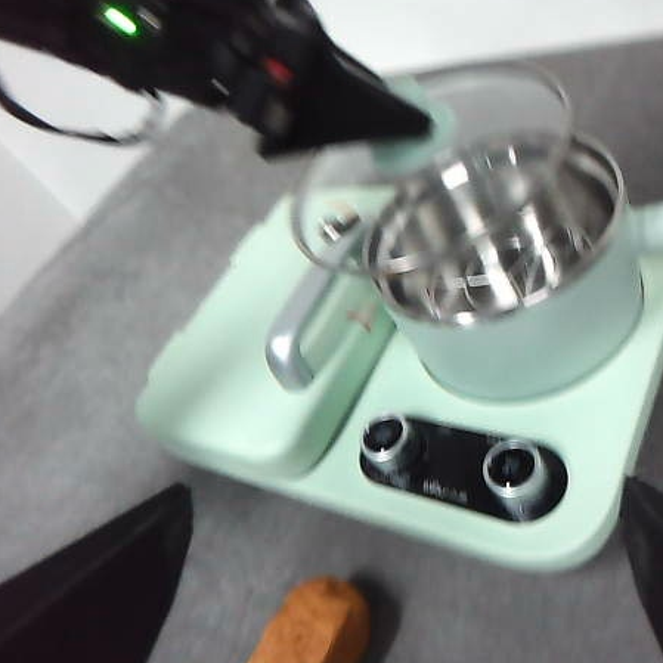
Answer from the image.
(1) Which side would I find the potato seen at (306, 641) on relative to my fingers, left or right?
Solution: left
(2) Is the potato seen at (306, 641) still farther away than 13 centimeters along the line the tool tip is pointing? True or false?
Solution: true
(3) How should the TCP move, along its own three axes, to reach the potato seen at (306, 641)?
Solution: left: 5.7 centimeters / down: 22.2 centimeters / forward: 18.7 centimeters
